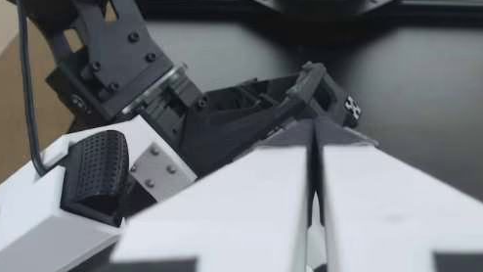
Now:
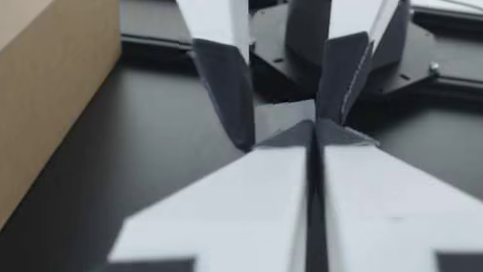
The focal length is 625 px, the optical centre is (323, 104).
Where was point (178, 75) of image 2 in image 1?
[183, 21]
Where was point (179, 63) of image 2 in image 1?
[183, 11]
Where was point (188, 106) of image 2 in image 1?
[195, 42]
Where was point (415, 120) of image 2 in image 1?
[385, 35]
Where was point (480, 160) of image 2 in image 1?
[441, 59]
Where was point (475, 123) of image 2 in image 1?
[436, 32]
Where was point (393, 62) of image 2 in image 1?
out of view
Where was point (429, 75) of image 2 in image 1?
out of view
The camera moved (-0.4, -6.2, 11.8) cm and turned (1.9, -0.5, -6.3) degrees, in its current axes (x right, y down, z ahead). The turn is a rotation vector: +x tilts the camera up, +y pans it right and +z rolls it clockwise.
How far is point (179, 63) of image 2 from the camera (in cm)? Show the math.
In image 1: (183, 11)
Lens distortion: small
With the camera's turn undone = (183, 11) rotated by (-1.9, 0.5, 6.3) degrees = (199, 18)
Parallax in y = 18 - 63 = -45 px
Pixels from centre = 18 - 104 = -86 px
Depth = (focal length * move down - pixels from centre * move ahead) / parallax = (625 * (-6.2) - (-86) * 11.8) / (-45) = (-3875 - (-1014.8)) / (-45) = -2860.2 / (-45) = 63.6 cm
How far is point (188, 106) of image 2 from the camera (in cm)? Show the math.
In image 1: (195, 42)
Lens distortion: small
With the camera's turn undone = (195, 42) rotated by (-1.9, 0.5, 6.3) degrees = (207, 50)
Parallax in y = 50 - 106 = -56 px
Pixels from centre = 50 - 104 = -54 px
Depth = (focal length * move down - pixels from centre * move ahead) / parallax = (625 * (-6.2) - (-54) * 11.8) / (-56) = (-3875 - (-637.2)) / (-56) = -3237.8 / (-56) = 57.8 cm
